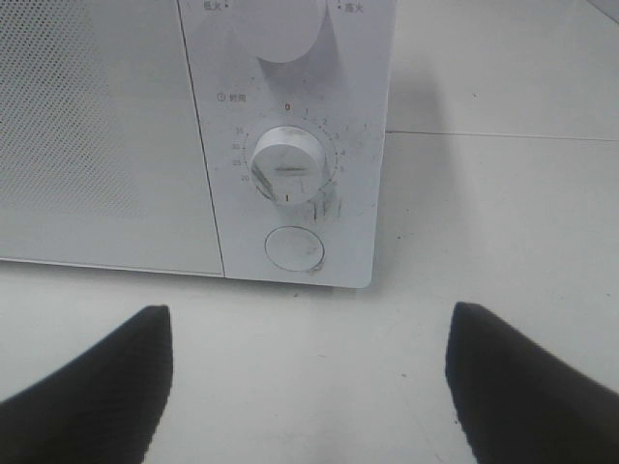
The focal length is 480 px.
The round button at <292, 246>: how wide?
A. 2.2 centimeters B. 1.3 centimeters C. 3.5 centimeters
C
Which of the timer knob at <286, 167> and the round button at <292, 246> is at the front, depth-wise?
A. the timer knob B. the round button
A
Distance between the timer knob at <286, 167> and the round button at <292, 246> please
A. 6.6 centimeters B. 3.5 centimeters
A
